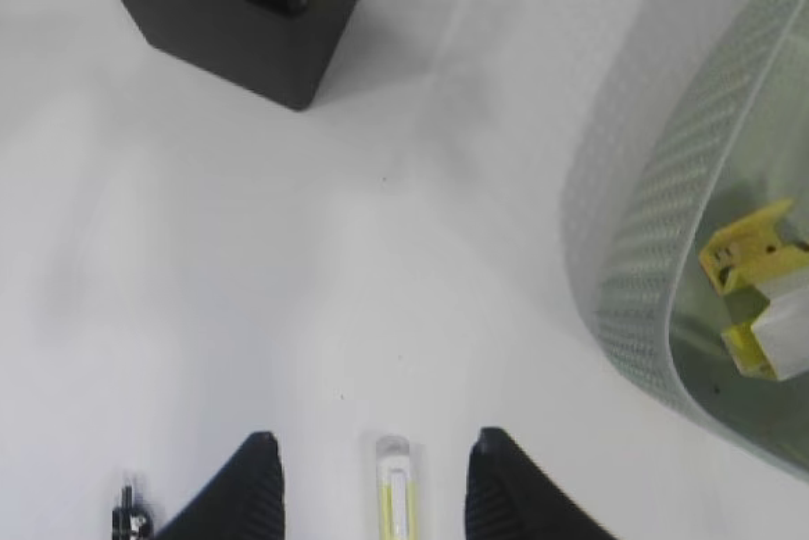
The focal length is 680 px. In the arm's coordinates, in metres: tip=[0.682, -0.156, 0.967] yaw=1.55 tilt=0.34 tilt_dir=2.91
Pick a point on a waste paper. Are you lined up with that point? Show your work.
Waste paper: at (765, 290)
Going straight down, the gripper lands at: (334, 328)
Gap right in the image ≈ 0.183 m
Gap up in the image ≈ 0.017 m
Image right, in the arm's axes = (cos(yaw), sin(yaw)) = (cos(1.55), sin(1.55)) = (0.021, 1.000)
Image up, in the arm's axes = (-sin(yaw), cos(yaw)) = (-1.000, 0.021)
Move = gap right * image right + gap up * image up = 0.183 * (0.021, 1.000) + 0.017 * (-1.000, 0.021) = (-0.013, 0.183) m
Target = tip + move = (0.682, -0.156) + (-0.013, 0.183) = (0.669, 0.027) m
Length of the move = sqrt((-0.013)^2 + 0.183^2) = 0.183 m
Lined up (within 0.02 m)? 0.183 >= 0.02, so no
